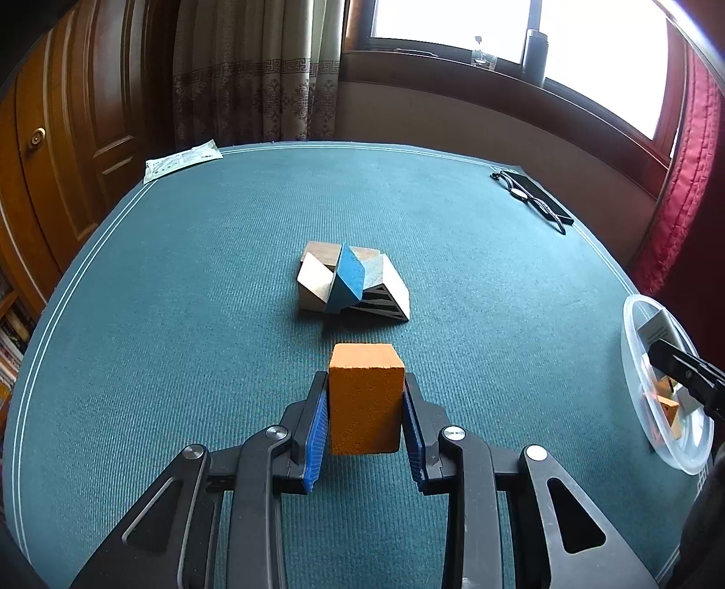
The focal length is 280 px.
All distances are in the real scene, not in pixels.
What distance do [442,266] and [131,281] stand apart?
0.28 metres

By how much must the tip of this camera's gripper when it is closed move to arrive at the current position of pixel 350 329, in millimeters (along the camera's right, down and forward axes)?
(-8, -20, 53)

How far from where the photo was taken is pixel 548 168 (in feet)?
1.86

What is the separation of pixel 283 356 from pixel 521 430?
0.517 ft

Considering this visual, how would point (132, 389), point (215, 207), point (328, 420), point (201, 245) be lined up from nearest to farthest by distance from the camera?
point (328, 420) < point (132, 389) < point (201, 245) < point (215, 207)

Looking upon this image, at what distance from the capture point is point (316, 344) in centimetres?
17.3

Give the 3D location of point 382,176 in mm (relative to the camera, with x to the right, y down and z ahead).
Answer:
(28, -182, 358)

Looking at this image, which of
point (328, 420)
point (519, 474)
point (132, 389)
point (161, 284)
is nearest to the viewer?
point (519, 474)

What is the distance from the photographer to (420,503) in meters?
0.11

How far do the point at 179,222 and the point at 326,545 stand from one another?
0.32 metres

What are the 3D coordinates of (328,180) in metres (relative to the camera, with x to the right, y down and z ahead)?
(-0.044, -0.165, 0.333)

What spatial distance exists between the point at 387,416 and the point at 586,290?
296 mm

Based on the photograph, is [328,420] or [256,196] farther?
[256,196]

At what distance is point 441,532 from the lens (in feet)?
0.34

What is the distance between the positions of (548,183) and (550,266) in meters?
0.54

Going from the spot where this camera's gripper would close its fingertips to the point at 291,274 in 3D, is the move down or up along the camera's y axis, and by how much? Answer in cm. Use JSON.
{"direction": "up", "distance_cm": 6.0}

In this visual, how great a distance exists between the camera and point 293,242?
238 millimetres

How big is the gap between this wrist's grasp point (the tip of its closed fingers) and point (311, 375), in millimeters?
40

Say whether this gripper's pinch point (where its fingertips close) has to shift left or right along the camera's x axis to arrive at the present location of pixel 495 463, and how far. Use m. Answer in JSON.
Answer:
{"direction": "right", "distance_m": 0.040}

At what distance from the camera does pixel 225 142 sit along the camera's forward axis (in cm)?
73.9

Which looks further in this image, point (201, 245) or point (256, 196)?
point (256, 196)

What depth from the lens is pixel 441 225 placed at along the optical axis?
11.28 inches

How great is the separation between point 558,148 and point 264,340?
81.6 cm

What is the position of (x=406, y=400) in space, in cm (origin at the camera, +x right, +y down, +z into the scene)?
(1.6, 3.5, 10.0)

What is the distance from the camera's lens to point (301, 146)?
0.42 meters

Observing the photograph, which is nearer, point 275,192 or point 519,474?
point 519,474

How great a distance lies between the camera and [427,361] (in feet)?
0.56
